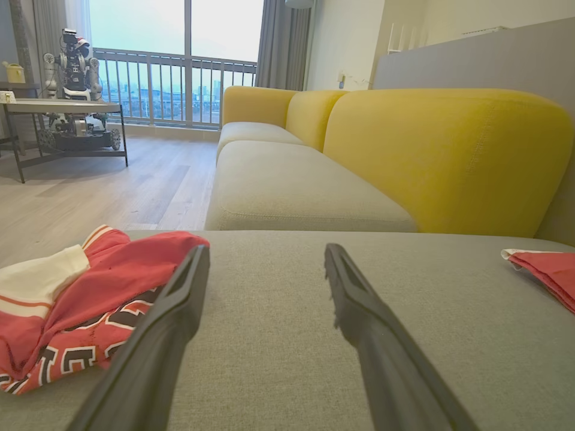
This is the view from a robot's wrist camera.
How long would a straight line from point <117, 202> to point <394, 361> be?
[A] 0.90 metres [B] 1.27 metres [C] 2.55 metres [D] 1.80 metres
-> D
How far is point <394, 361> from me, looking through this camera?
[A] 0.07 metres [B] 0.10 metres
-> A
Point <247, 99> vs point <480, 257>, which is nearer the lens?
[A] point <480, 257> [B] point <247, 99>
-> A
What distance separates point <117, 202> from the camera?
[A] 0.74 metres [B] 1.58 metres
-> B
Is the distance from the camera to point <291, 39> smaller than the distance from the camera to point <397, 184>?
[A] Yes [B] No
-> B
